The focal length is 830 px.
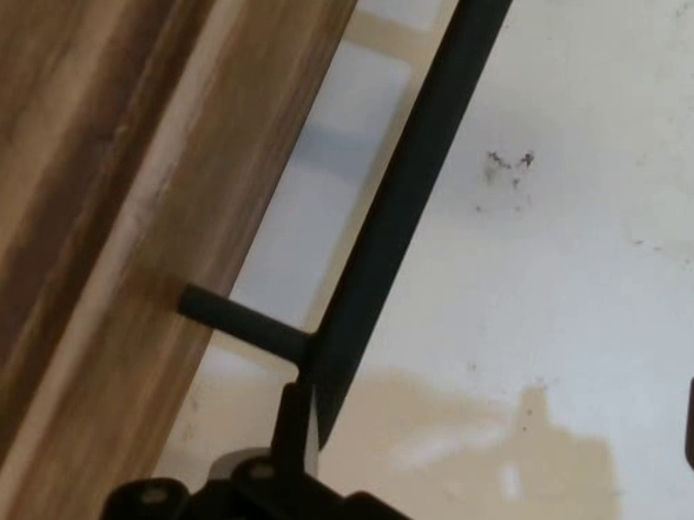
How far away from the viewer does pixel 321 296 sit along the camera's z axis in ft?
1.022

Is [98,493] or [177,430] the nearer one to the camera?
[98,493]

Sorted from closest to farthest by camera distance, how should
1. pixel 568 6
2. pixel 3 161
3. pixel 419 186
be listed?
1. pixel 3 161
2. pixel 419 186
3. pixel 568 6

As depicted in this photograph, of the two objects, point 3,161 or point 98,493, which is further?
point 98,493

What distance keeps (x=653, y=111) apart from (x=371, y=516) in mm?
246

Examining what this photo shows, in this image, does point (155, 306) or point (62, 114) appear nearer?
point (62, 114)

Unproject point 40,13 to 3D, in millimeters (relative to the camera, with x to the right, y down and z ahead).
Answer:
(-67, -54, 185)

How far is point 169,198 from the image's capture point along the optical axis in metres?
0.205

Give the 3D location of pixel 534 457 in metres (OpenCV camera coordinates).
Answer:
(0.066, 0.069, 0.294)

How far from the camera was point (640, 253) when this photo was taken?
303 millimetres

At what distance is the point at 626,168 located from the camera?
30.9 centimetres

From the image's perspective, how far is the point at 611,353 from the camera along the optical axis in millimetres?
298

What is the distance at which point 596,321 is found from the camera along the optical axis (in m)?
0.300

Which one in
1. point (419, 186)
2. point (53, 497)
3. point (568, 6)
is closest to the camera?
point (53, 497)

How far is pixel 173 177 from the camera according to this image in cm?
20.2

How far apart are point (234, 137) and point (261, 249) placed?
0.278 feet

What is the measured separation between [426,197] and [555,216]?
0.283 feet

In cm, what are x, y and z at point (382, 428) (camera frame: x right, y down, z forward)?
(1.3, 6.1, 30.1)

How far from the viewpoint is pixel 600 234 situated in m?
0.305

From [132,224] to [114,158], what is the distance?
0.017 meters

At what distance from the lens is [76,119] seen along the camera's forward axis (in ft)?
0.599

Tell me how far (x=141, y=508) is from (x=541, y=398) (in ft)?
0.677

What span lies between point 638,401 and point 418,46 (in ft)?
0.507
